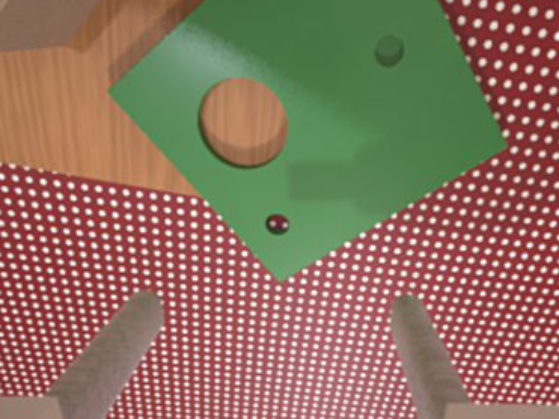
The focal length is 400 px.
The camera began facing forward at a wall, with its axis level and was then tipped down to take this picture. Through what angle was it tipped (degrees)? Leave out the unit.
65
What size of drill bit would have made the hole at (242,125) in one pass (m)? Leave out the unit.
0.05
